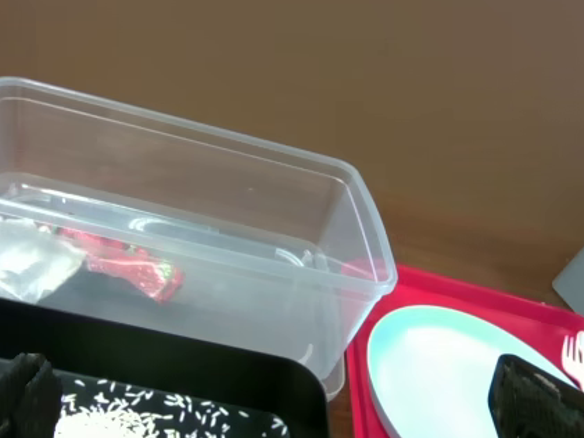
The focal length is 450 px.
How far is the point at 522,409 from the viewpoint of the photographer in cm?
8.5

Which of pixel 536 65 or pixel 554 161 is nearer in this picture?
pixel 536 65

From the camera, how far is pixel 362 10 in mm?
528

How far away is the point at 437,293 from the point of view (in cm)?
46.1

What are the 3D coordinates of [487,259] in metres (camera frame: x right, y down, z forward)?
(0.244, 0.051, 0.570)

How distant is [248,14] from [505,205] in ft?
1.475

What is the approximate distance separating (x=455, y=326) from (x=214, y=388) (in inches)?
9.10

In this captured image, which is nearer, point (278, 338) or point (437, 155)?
point (278, 338)

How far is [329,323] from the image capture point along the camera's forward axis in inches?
10.87

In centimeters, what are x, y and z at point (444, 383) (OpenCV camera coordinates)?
(11.7, 12.7, 35.0)

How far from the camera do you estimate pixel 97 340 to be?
0.257 metres

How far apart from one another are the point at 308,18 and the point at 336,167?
0.756 feet

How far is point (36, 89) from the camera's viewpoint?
36.4cm

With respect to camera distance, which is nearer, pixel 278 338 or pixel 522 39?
pixel 278 338

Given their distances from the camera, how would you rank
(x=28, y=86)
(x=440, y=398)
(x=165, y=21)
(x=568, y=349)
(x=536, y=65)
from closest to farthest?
(x=440, y=398) < (x=28, y=86) < (x=568, y=349) < (x=165, y=21) < (x=536, y=65)

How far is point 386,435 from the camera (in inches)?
11.57

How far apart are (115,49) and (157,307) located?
0.398 m

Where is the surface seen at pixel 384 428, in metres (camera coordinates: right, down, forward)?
(0.060, 0.137, 0.295)

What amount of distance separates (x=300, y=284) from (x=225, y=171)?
18.3 centimetres

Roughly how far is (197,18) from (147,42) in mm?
67

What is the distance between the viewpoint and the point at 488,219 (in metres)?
0.679

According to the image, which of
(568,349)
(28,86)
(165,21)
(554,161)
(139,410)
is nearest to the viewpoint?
(139,410)

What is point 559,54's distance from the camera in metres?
0.565
